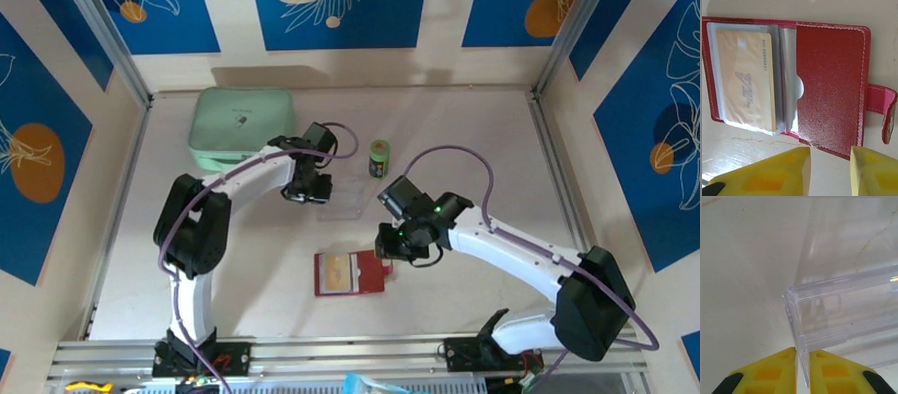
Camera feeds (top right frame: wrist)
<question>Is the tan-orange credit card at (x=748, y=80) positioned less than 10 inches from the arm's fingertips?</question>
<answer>Yep.</answer>
